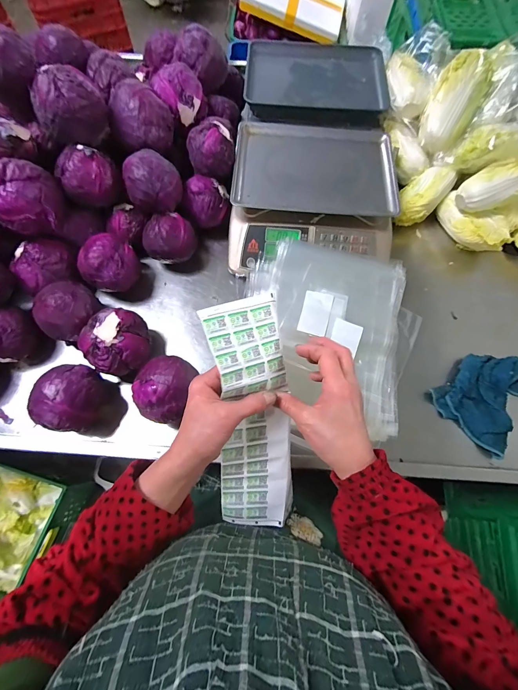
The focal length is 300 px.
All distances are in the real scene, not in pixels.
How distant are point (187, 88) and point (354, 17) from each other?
1.561 m

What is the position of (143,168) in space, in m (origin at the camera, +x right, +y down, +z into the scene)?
(-0.212, -0.326, 0.555)

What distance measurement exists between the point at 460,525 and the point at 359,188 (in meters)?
0.716

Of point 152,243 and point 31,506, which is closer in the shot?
point 152,243

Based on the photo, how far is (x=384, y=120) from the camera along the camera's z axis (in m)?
0.698

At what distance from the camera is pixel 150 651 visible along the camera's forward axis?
188mm

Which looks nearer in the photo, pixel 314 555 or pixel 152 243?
pixel 314 555

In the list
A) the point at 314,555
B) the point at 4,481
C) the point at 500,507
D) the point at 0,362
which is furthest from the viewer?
the point at 4,481

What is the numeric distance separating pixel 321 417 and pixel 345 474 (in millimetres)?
55

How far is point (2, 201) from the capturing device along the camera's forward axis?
0.492 meters

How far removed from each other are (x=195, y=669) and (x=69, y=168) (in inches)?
26.94

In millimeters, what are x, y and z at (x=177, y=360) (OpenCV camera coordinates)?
(-133, 25, 492)

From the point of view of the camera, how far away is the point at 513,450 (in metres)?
0.775

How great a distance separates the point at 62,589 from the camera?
26.9 cm

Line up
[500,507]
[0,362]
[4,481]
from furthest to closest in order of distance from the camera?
[4,481]
[500,507]
[0,362]

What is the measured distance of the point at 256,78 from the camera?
2.293ft

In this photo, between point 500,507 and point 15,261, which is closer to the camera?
point 15,261

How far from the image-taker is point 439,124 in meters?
0.665

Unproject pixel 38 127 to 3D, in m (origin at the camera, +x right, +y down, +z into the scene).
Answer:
(-0.416, -0.410, 0.569)

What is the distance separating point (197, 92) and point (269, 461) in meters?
0.734

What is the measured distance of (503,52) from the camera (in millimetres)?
653

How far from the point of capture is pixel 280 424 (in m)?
0.354

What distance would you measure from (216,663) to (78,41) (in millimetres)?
1032
